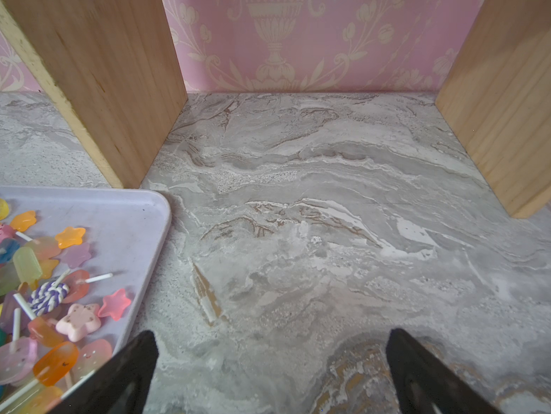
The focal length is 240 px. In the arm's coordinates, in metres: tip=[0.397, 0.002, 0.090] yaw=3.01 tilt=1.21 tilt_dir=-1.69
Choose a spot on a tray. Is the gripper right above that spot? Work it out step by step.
Tray: pixel (126, 218)
Going straight down, the gripper lands at: (271, 380)
Gap right in the picture ≈ -0.141 m
Gap up in the picture ≈ 0.118 m
Picture right, in the arm's axes = (cos(yaw), sin(yaw)) = (cos(3.01), sin(3.01)) = (-0.991, 0.131)
Picture up, in the arm's axes = (-sin(yaw), cos(yaw)) = (-0.131, -0.991)
Move = gap right × picture right + gap up × picture up = -0.141 × (-0.991, 0.131) + 0.118 × (-0.131, -0.991) = (0.124, -0.135) m
Target = tip + move = (0.397, 0.002) + (0.124, -0.135) = (0.521, -0.133) m
Distance to move = √(0.124² + (-0.135)²) = 0.183 m
Lined up (within 0.02 m)? 0.183 ≥ 0.02, so no
